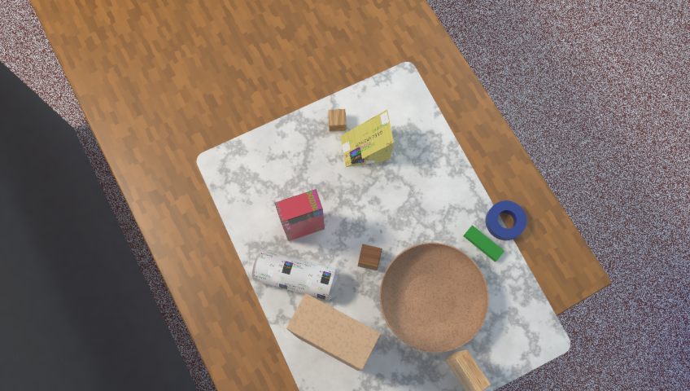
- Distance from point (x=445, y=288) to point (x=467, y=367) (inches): 6.3 inches
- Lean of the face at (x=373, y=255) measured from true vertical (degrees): 90 degrees
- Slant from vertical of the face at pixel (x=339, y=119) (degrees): 90 degrees
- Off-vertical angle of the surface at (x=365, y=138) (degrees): 40 degrees
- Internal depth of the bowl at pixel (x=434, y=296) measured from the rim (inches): 1.7 inches
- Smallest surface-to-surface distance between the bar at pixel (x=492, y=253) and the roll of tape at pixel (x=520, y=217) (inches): 0.5 inches
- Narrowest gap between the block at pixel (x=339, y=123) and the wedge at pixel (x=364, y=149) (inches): 0.3 inches
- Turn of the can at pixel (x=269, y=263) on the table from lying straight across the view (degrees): 15 degrees
